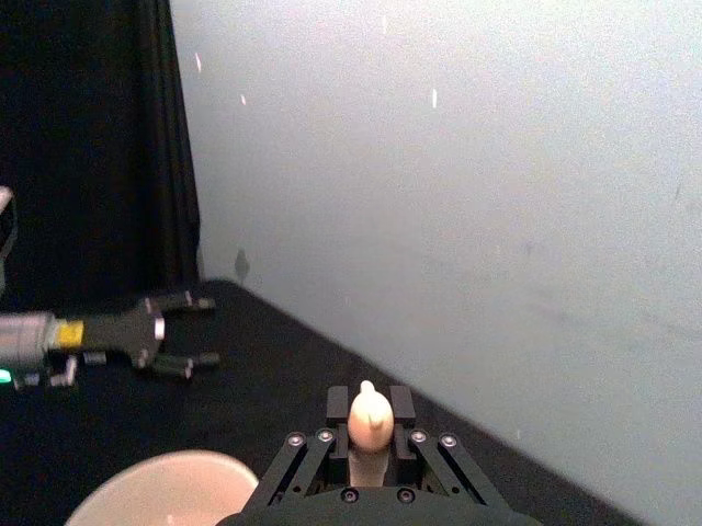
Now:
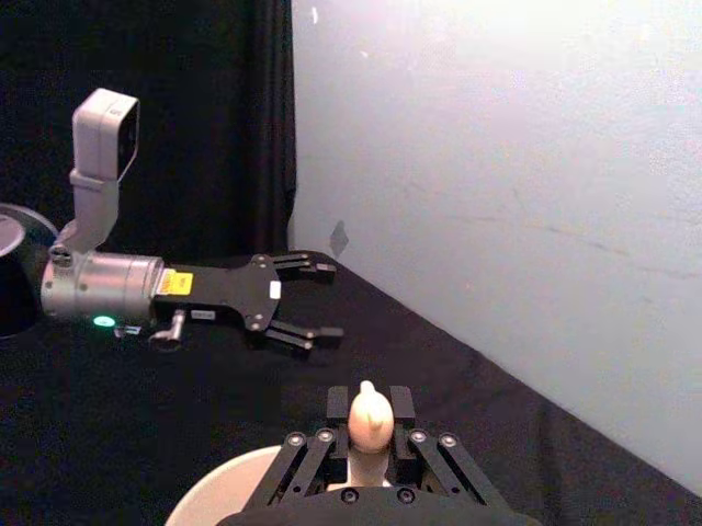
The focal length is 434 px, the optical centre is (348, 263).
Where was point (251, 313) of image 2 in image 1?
[138, 352]
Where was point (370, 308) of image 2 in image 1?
[269, 328]
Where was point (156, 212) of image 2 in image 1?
[57, 254]
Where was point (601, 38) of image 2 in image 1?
[413, 102]
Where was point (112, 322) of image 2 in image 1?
[8, 375]
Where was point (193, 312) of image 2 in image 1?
[86, 355]
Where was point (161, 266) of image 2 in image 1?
[53, 320]
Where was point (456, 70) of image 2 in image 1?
[318, 119]
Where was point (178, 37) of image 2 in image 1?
[64, 84]
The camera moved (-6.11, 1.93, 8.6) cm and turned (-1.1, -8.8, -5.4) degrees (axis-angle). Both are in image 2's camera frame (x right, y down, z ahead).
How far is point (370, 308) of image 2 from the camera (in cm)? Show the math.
Same point in image 1: (269, 328)
Lens distortion: small
With the camera's turn undone = (269, 328) rotated by (1.1, 8.8, 5.4) degrees = (331, 314)
Disparity in x = 331 - 370 = -39 px
Pixels from centre = 331 - 348 = -17 px
Depth = (focal length · move right - pixels from centre · move ahead) / disparity = (434 · (-6.11) - (-17) · 8.6) / (-39) = (-2651.74 - (-146.2)) / (-39) = -2505.54 / (-39) = 64.2 cm
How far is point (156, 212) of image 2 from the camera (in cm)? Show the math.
Same point in image 1: (57, 254)
Lens distortion: small
With the camera's turn undone = (57, 254) rotated by (1.1, 8.8, 5.4) degrees = (147, 225)
Disparity in y = 225 - 212 = 13 px
Pixels from centre = 225 - 263 = -38 px
Depth = (focal length · move down - pixels from centre · move ahead) / disparity = (434 · 1.93 - (-38) · 8.6) / 13 = (837.62 - (-326.8)) / 13 = 1164.42 / 13 = 89.6 cm
